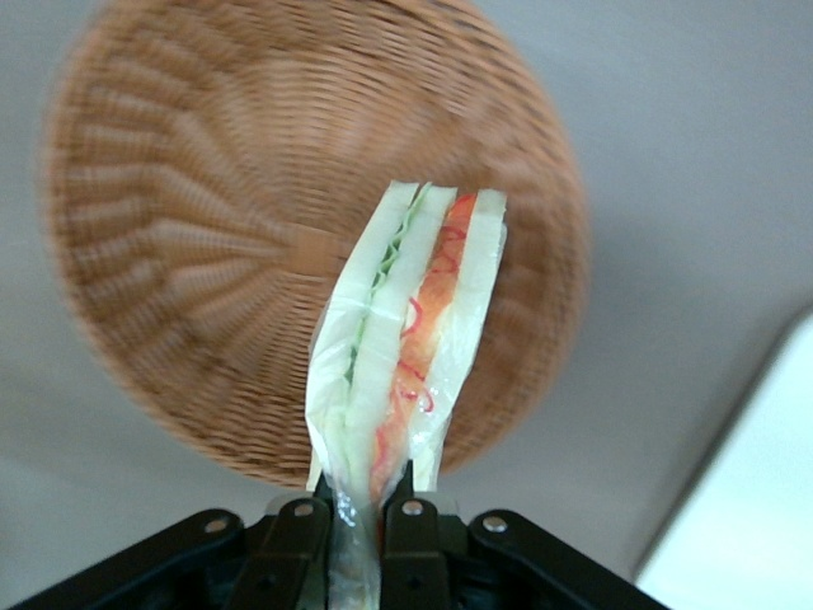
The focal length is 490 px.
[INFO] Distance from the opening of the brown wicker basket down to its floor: 49 millimetres
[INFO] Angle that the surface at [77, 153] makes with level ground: 62 degrees
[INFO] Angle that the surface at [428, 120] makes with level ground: 5 degrees
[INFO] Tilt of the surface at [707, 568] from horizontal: 1 degree
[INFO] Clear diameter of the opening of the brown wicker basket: 280 millimetres
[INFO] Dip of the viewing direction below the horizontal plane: 68 degrees
